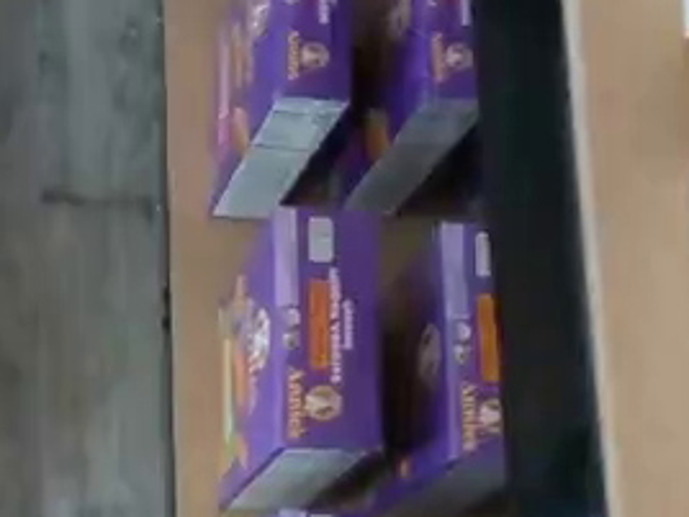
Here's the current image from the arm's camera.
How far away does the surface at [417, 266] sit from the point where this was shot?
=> 913 mm
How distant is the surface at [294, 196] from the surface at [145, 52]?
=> 191 mm
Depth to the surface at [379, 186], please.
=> 1025 mm
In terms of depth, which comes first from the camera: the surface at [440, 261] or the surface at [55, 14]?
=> the surface at [440, 261]
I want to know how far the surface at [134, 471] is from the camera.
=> 1059 mm
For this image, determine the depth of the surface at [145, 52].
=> 1165 mm
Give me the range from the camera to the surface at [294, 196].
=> 1063 mm
